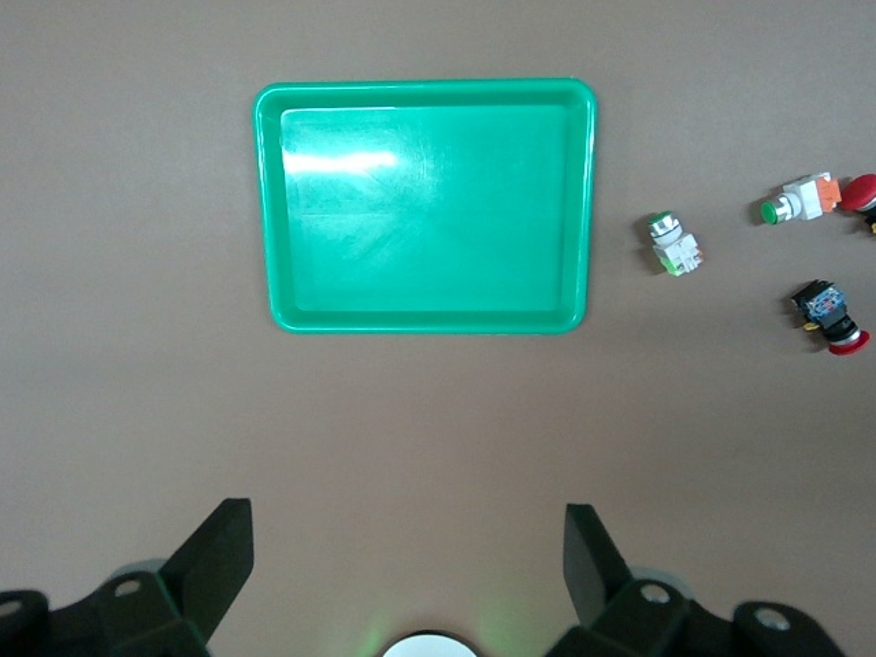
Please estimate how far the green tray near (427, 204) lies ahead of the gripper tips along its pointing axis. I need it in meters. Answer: Roughly 0.411 meters.
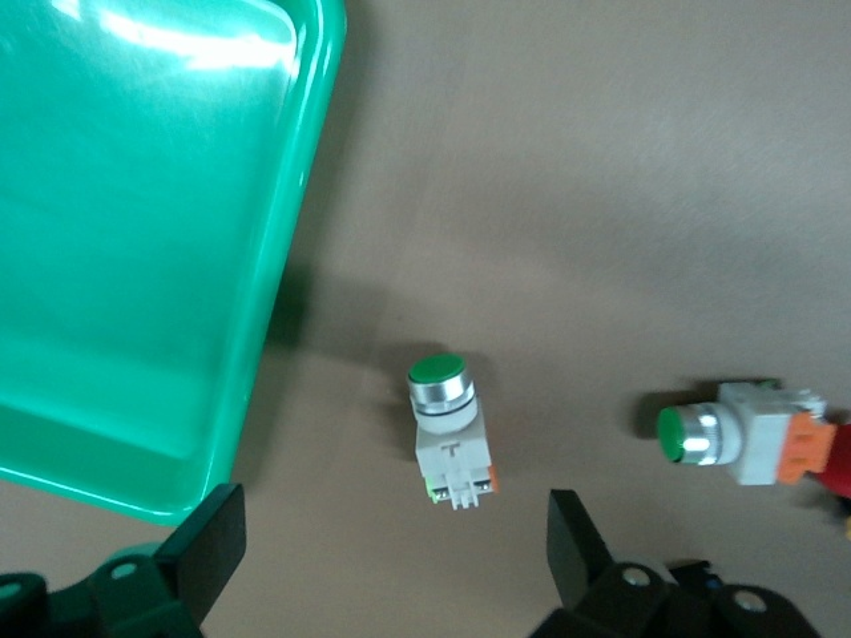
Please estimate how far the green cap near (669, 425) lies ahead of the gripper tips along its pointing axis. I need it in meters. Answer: Roughly 0.072 meters.
